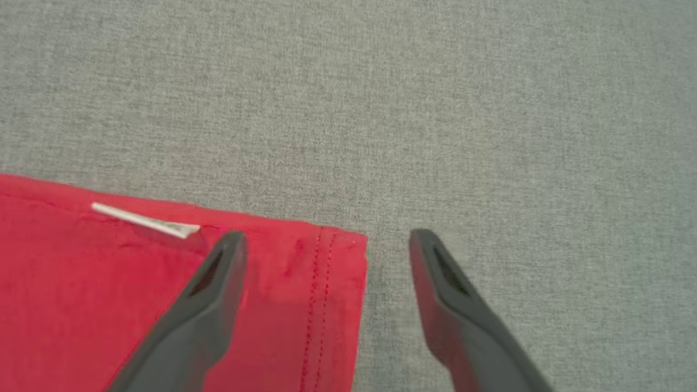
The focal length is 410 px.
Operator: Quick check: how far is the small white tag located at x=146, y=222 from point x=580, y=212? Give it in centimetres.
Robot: 18.7
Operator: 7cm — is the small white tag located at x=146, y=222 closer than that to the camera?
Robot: no
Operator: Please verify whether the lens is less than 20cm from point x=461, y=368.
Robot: yes
